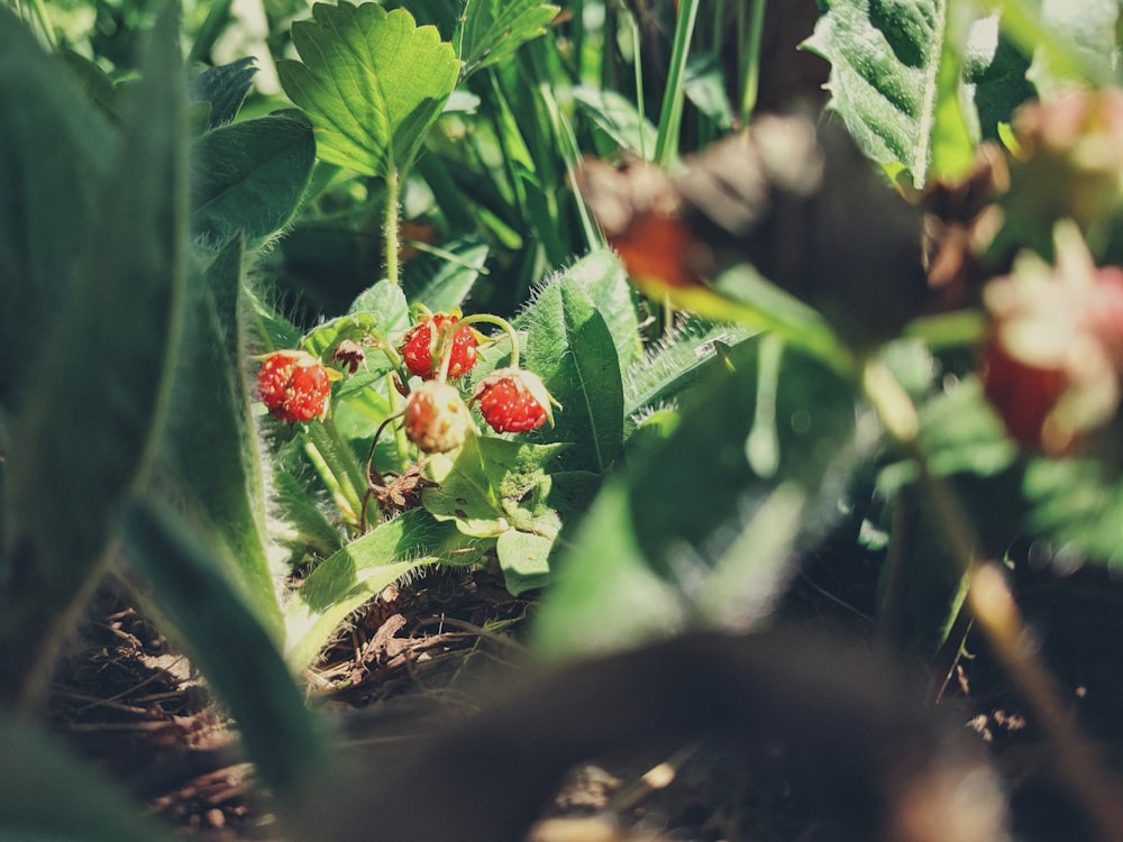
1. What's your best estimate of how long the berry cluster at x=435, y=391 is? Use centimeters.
4.6
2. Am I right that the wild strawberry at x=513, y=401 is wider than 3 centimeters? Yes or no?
no
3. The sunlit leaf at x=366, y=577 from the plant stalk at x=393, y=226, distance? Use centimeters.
8.0
